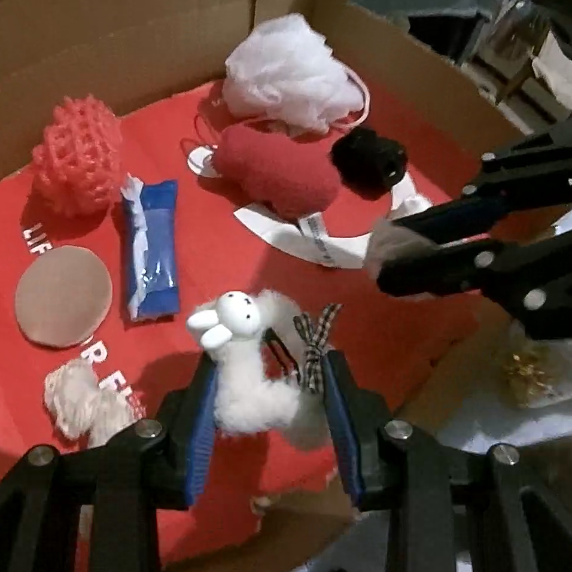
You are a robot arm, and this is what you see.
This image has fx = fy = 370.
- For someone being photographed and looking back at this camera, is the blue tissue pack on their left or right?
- right
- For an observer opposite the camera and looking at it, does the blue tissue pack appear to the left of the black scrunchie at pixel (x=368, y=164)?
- no
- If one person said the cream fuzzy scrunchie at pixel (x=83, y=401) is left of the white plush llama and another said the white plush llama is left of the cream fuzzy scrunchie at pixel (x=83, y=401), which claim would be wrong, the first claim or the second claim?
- the second claim
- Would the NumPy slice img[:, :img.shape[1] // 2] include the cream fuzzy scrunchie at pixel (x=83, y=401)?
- yes
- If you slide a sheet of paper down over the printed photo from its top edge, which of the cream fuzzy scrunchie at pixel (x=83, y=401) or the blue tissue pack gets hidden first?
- the blue tissue pack
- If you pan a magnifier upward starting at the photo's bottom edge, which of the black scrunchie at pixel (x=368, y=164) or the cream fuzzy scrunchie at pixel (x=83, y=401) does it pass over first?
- the cream fuzzy scrunchie
